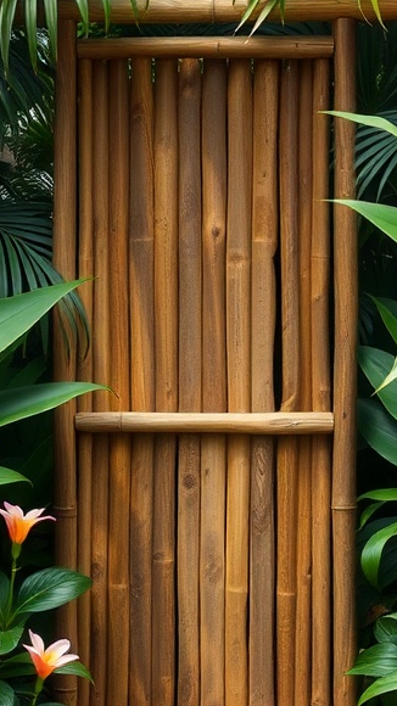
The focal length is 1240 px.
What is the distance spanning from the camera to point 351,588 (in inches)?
122

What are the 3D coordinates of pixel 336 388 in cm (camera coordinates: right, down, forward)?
(35, 9, 311)

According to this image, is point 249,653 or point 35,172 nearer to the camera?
point 249,653

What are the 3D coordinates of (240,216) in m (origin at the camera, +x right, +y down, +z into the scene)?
(0.11, -0.35, 3.12)

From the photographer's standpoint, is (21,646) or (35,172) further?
(35,172)

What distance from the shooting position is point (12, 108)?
3.06 metres

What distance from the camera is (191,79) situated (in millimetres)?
3104

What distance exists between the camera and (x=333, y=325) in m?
3.24

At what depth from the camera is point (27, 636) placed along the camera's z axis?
3159mm

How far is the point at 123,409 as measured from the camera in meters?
3.15

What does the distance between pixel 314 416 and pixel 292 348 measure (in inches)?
7.1

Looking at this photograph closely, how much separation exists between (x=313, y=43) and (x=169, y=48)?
0.36m

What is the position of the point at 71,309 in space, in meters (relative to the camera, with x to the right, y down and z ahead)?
(-0.31, -0.11, 3.03)

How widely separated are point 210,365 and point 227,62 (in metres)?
0.77

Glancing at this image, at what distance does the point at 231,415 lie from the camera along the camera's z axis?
3.11 metres

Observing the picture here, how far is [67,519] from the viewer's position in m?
3.11

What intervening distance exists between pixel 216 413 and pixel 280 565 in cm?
43

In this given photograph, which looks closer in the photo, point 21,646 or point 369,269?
point 21,646

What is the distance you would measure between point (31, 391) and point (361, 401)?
35.8 inches

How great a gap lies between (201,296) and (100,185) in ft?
1.25

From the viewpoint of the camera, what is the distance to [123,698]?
3183mm
